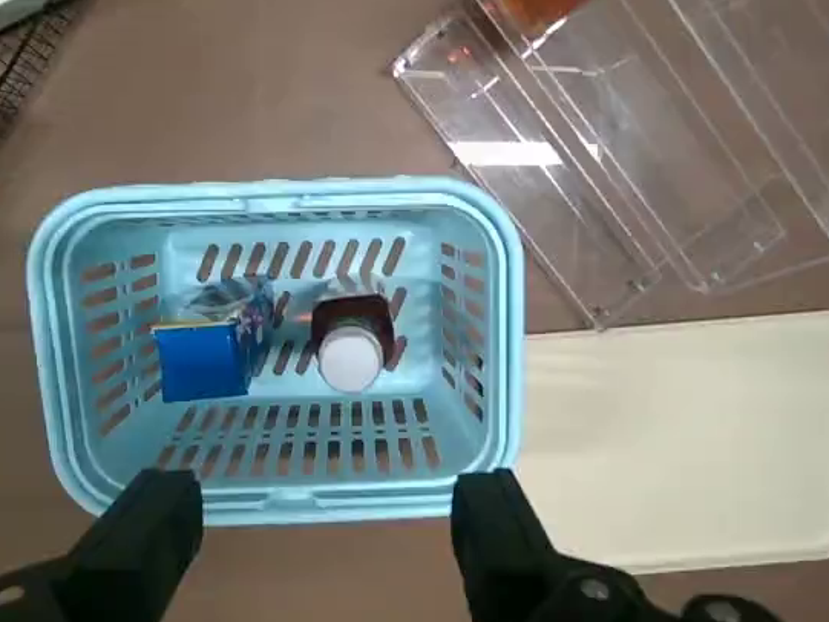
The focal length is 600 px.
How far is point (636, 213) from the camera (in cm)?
55.6
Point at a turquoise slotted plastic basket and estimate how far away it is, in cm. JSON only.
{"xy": [288, 452], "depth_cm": 47.9}
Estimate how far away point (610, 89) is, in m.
0.538
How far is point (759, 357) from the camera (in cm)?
58.2
